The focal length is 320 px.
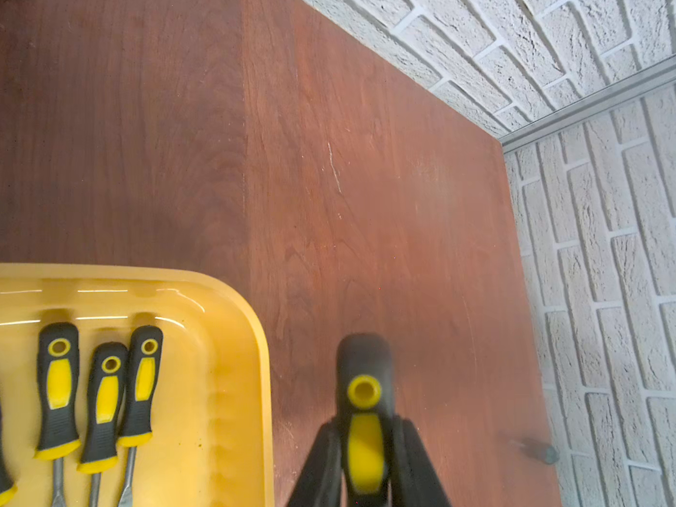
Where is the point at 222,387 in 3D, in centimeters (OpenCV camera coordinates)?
(-7.6, 8.4, 22.7)

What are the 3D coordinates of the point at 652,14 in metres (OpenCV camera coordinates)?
(0.468, -0.334, 0.434)

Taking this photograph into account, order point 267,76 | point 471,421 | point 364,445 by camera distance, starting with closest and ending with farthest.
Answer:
1. point 364,445
2. point 267,76
3. point 471,421

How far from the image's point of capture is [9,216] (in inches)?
7.75

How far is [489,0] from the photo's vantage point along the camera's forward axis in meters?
0.411

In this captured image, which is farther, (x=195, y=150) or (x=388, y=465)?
(x=195, y=150)

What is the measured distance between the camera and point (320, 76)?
14.76 inches

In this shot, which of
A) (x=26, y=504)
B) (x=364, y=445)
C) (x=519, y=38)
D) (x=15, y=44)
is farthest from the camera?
(x=519, y=38)

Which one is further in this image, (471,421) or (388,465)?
(471,421)

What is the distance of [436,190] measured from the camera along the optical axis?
0.485m

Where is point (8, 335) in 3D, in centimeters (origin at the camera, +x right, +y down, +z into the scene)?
(-16.9, 3.9, 18.5)

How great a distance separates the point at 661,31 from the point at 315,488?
750mm

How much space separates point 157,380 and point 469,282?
42.7cm

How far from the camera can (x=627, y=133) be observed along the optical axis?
1.868ft

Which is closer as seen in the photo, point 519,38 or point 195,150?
point 195,150

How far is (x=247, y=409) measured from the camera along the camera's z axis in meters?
0.204

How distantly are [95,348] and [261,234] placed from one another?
132mm

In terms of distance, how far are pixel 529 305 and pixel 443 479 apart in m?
0.400

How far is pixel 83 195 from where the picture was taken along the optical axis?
0.218 meters

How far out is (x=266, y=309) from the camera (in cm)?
27.8

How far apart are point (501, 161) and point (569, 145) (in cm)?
14.0

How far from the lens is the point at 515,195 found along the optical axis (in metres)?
0.722

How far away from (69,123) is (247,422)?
0.683 feet
